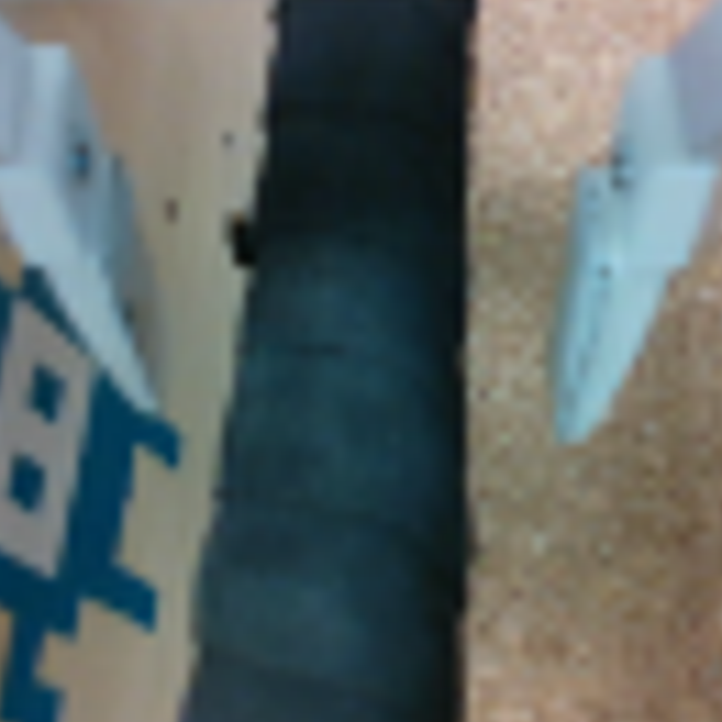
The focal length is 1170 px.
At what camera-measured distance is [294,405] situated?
0.432ft

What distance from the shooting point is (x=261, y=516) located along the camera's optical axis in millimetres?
126

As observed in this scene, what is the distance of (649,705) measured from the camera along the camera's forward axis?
0.252 metres

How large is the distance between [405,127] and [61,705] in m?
0.110

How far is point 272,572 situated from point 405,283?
3.8 centimetres

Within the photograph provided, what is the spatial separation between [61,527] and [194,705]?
0.082 meters

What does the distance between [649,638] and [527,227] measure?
4.60 inches

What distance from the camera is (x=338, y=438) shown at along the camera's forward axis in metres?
0.128

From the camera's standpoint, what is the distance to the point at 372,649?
0.117 m

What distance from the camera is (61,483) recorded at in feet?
0.648

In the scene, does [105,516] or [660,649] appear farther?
[660,649]

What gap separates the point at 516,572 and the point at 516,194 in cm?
10.9

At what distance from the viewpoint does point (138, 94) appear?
23.3 centimetres

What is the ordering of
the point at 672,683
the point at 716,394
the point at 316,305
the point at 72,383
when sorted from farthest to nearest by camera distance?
the point at 716,394
the point at 672,683
the point at 72,383
the point at 316,305

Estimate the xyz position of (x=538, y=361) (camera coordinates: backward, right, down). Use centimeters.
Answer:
(-29.9, 4.6, 0.0)

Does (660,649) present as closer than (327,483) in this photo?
No

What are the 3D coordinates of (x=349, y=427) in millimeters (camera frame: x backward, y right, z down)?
(-129, -1, 7)

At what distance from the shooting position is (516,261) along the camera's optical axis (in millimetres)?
315

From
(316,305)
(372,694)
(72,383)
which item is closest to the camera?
(372,694)

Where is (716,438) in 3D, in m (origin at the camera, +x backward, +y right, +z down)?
(-0.274, 0.084, 0.018)

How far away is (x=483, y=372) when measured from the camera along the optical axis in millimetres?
303

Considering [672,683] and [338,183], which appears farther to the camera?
[672,683]

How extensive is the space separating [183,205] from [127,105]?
0.081 feet
